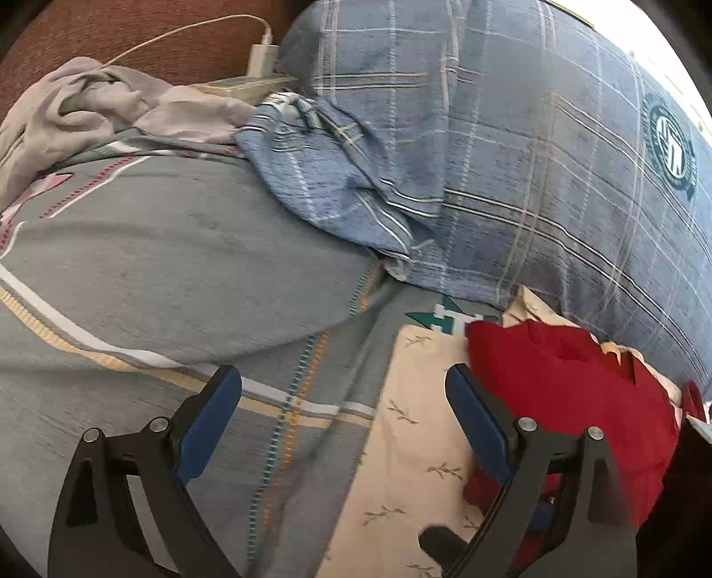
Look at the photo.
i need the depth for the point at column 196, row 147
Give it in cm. Close to 15.9 cm.
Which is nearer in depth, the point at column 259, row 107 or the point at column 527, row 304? The point at column 259, row 107 is closest.
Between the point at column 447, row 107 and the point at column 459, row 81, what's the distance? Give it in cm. Roughly 6.0 cm in a straight line.
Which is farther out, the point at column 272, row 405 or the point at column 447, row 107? The point at column 447, row 107 is further away.
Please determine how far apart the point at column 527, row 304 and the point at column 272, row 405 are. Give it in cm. I get 27.5 cm.
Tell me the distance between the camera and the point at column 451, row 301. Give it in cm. Its depth is about 29.4 cm.
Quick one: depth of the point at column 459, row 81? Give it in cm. I'd estimate 21.6 cm.
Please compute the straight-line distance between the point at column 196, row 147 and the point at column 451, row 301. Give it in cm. About 29.0 cm apart.
